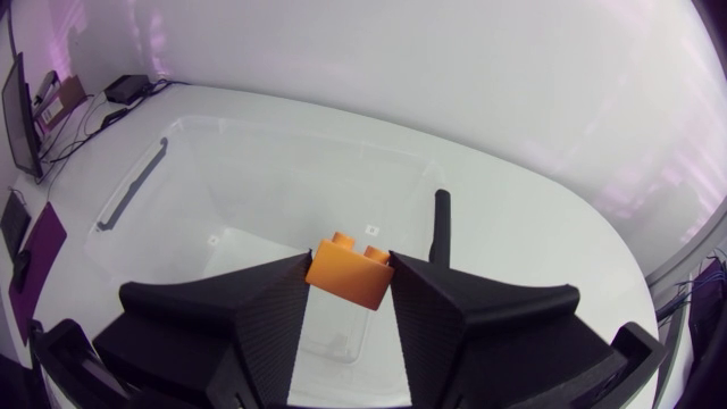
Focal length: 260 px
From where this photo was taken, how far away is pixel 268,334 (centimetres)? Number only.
5.4
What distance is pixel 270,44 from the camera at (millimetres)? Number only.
494
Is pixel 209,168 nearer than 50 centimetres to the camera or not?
Yes.
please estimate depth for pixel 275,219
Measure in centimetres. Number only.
30.7
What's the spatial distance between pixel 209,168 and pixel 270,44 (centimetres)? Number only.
37.8
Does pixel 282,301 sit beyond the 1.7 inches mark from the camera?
Yes.
